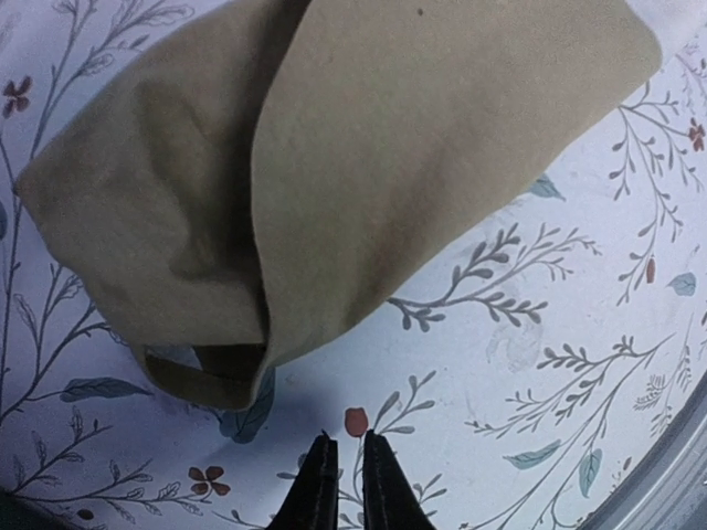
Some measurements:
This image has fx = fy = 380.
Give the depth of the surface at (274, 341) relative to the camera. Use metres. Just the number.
0.075
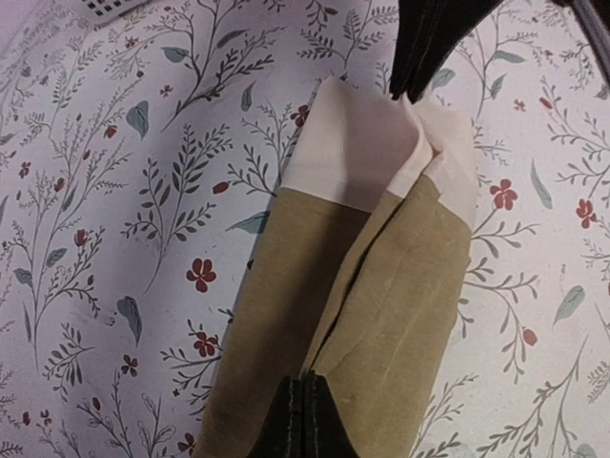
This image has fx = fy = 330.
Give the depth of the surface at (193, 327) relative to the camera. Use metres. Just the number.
0.153
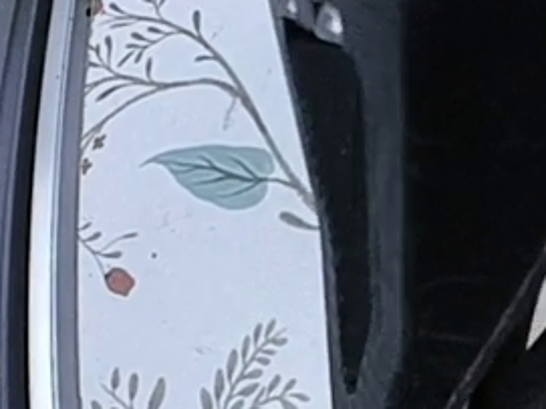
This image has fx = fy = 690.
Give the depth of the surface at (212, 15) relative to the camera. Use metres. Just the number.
0.171
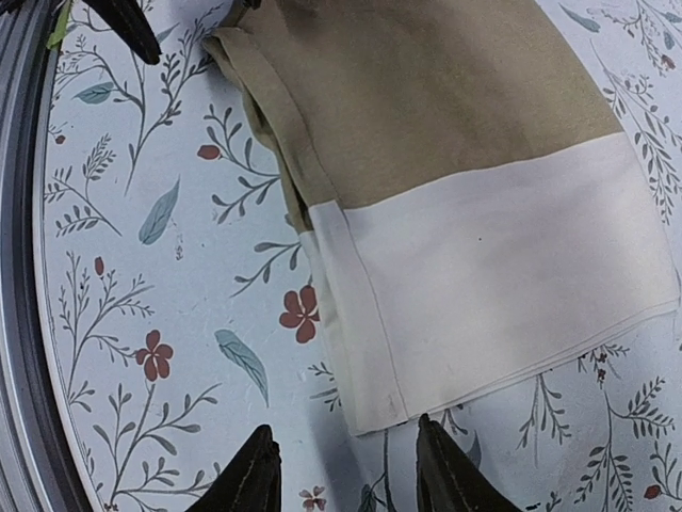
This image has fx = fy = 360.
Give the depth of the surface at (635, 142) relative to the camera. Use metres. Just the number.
0.129
